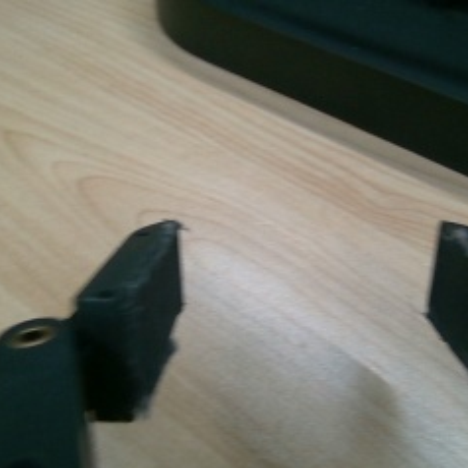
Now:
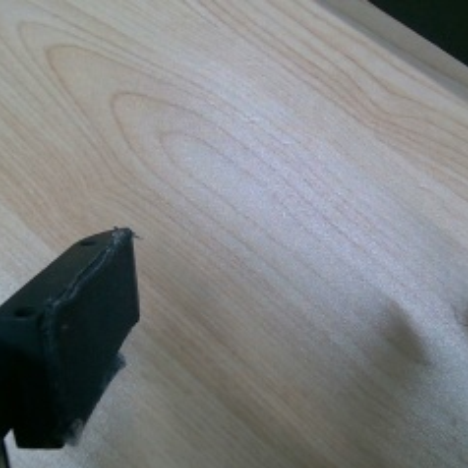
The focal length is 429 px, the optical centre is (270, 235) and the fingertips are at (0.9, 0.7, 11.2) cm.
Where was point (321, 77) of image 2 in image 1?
[320, 184]
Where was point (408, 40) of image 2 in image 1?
[388, 150]
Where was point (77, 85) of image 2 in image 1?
[106, 208]
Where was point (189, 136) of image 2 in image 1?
[210, 242]
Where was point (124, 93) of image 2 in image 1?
[148, 211]
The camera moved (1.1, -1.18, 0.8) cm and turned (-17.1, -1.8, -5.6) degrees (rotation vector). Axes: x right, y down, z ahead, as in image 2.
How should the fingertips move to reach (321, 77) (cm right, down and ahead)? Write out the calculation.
Same point in image 1: (320, 184)
Lens distortion: small
Without the rotation = (320, 184) rotated by (17.1, 1.8, 5.6) degrees = (350, 51)
Disparity in x = 350 - 321 = 29 px
Pixels from centre = 350 - 270 = 80 px
Depth = (focal length × move right - pixels from centre × move ahead) / disparity = (429 × 1.1 - 80 × 0.8) / 29 = (471.9 - 64) / 29 = 407.9 / 29 = 14.1 cm
Right of the camera = (x - centre x) × depth / focal length = (321 - 270) × 14.1 / 429 = 1.7 cm
Down from the camera = (y - centre y) × depth / focal length = (77 - 235) × 14.1 / 429 = -5.2 cm
From the fingertips = (right, down, depth) - fingertips = (1.7, -5.2, 14.1) - (0.9, 0.7, 11.2) = (0.8, -5.9, 2.9) cm
Between the fingers? no
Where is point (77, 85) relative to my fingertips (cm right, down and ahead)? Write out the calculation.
Same point in image 1: (106, 208)
Lens distortion: small
Without the rotation = (106, 208) rotated by (17.1, 1.8, 5.6) degrees = (120, 57)
Disparity in x = 120 - 77 = 43 px
Pixels from centre = 120 - 270 = -150 px
Depth = (focal length × move right - pixels from centre × move ahead) / disparity = (429 × 1.1 - (-150) × 0.8) / 43 = (471.9 - (-120)) / 43 = 591.9 / 43 = 13.8 cm
Right of the camera = (x - centre x) × depth / focal length = (77 - 270) × 13.8 / 429 = -6.2 cm
Down from the camera = (y - centre y) × depth / focal length = (85 - 235) × 13.8 / 429 = -4.8 cm
From the fingertips = (right, down, depth) - fingertips = (-6.2, -4.8, 13.8) - (0.9, 0.7, 11.2) = (-7.1, -5.5, 2.6) cm
Between the fingers? no
